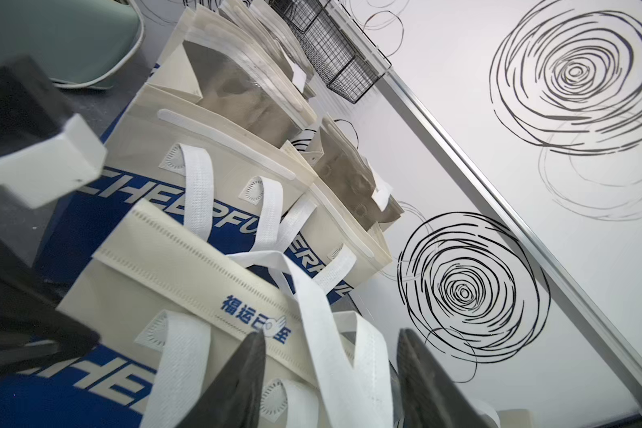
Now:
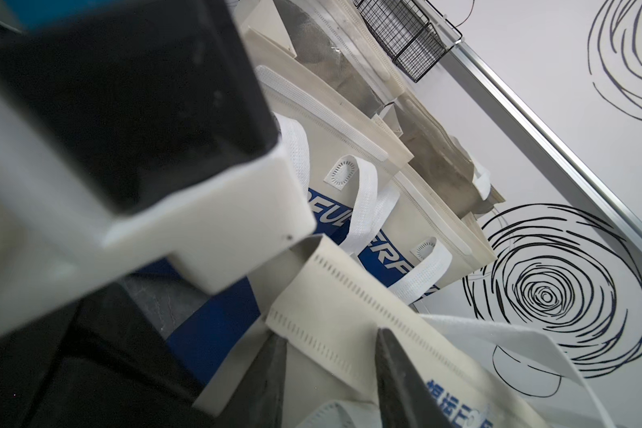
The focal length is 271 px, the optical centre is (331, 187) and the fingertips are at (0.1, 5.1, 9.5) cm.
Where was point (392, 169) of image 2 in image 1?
[301, 186]
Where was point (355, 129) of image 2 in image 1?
[262, 155]
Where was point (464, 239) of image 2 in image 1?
[366, 243]
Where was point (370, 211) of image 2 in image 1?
[276, 222]
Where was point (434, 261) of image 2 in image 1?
[339, 262]
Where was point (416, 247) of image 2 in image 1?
[331, 252]
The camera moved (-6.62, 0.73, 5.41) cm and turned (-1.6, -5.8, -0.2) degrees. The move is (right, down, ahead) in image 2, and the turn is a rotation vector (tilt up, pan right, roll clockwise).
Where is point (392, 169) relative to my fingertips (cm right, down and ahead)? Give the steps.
In image 1: (301, 186)
Lens distortion: small
Without the rotation = (301, 186) rotated by (1.6, 5.8, 0.2) degrees = (329, 178)
Parallax in x = 329 − 392 = -63 px
Pixels from centre = 329 − 331 = -2 px
Depth = (focal length × move right − pixels from centre × move ahead) / parallax = (271 × (-6.62) − (-2) × 5.41) / (-63) = (-1794.02 − (-10.82)) / (-63) = -1783.2 / (-63) = 28.3 cm
Right of the camera = (x − centre x) × depth / focal length = (392 − 331) × 28.3 / 271 = 6.4 cm
Down from the camera = (y − centre y) × depth / focal length = (169 − 187) × 28.3 / 271 = -1.9 cm
From the fingertips = (right, down, depth) − fingertips = (6.4, -1.9, 28.3) − (0.1, 5.1, 9.5) = (6.3, -7.0, 18.8) cm
If I closed now, would that point be between the fingertips? no
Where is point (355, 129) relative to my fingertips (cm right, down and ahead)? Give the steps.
In image 1: (262, 155)
Lens distortion: small
Without the rotation = (262, 155) rotated by (1.6, 5.8, 0.2) degrees = (290, 148)
Parallax in x = 290 − 355 = -65 px
Pixels from centre = 290 − 331 = -41 px
Depth = (focal length × move right − pixels from centre × move ahead) / parallax = (271 × (-6.62) − (-41) × 5.41) / (-65) = (-1794.02 − (-221.81)) / (-65) = -1572.21 / (-65) = 24.2 cm
Right of the camera ≈ 2.2 cm
Down from the camera ≈ -4.9 cm
From the fingertips = (right, down, depth) − fingertips = (2.2, -4.9, 24.2) − (0.1, 5.1, 9.5) = (2.1, -10.0, 14.7) cm
If I closed now, would that point be between the fingertips? no
